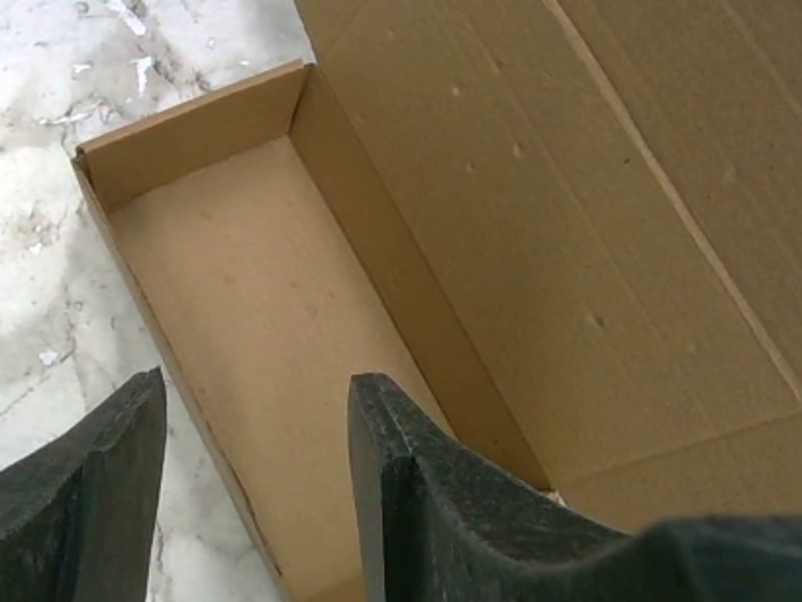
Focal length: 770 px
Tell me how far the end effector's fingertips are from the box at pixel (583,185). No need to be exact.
0.12 meters.
